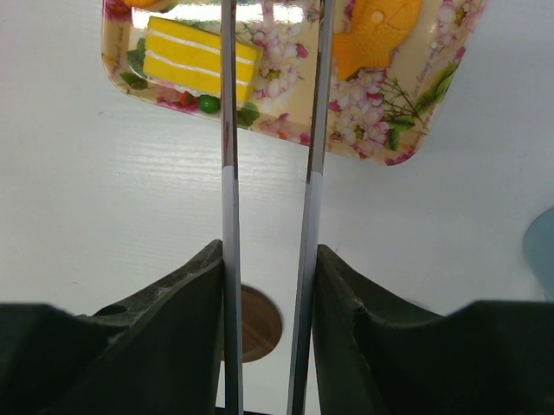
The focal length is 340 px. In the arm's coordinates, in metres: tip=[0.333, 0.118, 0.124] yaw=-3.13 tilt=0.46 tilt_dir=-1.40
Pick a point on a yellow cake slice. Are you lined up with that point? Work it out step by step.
Yellow cake slice: at (183, 56)
Spot straight below the gripper: (283, 170)
Gap right in the picture ≈ -0.057 m
Gap up in the picture ≈ 0.077 m
Picture right, in the arm's axes = (cos(yaw), sin(yaw)) = (cos(-3.13), sin(-3.13)) = (-1.000, -0.012)
Picture up, in the arm's axes = (-sin(yaw), cos(yaw)) = (0.012, -1.000)
Move = gap right × picture right + gap up × picture up = -0.057 × (-1.000, -0.012) + 0.077 × (0.012, -1.000) = (0.058, -0.076) m
New position = tip + move = (0.333, 0.118) + (0.058, -0.076) = (0.391, 0.042) m
Length of the move = √(0.058² + (-0.076)²) = 0.096 m
Lined up (within 0.02 m)? 0.096 ≥ 0.02, so no
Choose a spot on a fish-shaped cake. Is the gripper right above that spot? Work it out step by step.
Fish-shaped cake: at (382, 22)
Spot straight below the gripper: (283, 170)
Gap right in the picture ≈ 0.055 m
Gap up in the picture ≈ 0.095 m
Picture right, in the arm's axes = (cos(yaw), sin(yaw)) = (cos(-3.13), sin(-3.13)) = (-1.000, -0.012)
Picture up, in the arm's axes = (-sin(yaw), cos(yaw)) = (0.012, -1.000)
Move = gap right × picture right + gap up × picture up = 0.055 × (-1.000, -0.012) + 0.095 × (0.012, -1.000) = (-0.054, -0.096) m
New position = tip + move = (0.333, 0.118) + (-0.054, -0.096) = (0.279, 0.022) m
Length of the move = √((-0.054)² + (-0.096)²) = 0.110 m
Lined up (within 0.02 m)? 0.110 ≥ 0.02, so no
